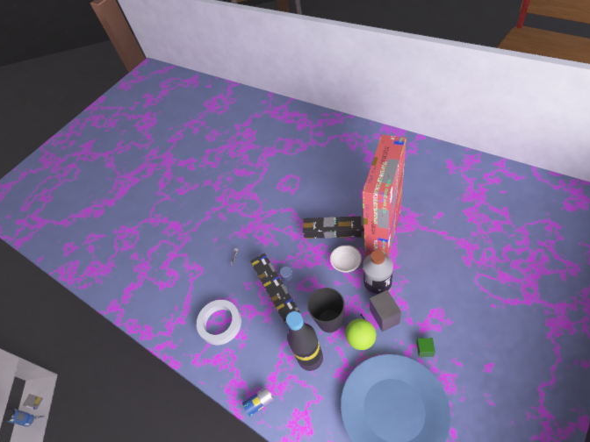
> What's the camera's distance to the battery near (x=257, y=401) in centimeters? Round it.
88 centimetres.
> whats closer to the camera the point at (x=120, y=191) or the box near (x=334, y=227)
The box near (x=334, y=227).
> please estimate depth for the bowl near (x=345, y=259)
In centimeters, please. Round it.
108 centimetres.
